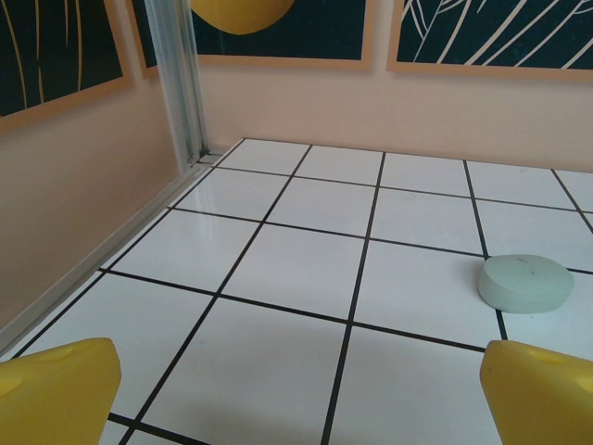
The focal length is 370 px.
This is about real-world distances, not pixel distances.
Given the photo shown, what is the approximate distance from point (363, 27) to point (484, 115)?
0.177 m

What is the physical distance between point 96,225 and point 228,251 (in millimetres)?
168

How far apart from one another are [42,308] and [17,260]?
0.052m

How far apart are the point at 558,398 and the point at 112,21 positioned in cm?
46.8

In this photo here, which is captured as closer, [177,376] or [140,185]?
[177,376]

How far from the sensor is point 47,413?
0.227ft

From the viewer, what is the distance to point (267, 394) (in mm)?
208

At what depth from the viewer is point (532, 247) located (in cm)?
31.6

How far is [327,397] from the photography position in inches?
8.11

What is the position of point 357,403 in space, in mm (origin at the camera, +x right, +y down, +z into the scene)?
(35, 100, 203)

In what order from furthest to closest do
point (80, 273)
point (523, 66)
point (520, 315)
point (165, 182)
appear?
point (165, 182)
point (523, 66)
point (80, 273)
point (520, 315)

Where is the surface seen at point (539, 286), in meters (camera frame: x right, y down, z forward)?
(0.164, 0.041, 0.243)

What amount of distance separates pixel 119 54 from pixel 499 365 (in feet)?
1.483

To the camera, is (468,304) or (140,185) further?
(140,185)

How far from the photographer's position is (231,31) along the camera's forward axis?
1.511 ft

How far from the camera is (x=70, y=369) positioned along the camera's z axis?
0.252 ft

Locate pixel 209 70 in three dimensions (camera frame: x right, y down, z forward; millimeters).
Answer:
(-115, -209, 496)

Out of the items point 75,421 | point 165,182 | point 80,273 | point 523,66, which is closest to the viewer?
point 75,421

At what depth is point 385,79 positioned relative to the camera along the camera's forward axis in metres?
0.444

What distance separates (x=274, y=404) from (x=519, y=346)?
0.150m

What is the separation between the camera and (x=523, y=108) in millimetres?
422

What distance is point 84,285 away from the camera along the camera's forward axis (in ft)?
0.933

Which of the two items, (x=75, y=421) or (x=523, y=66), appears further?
(x=523, y=66)
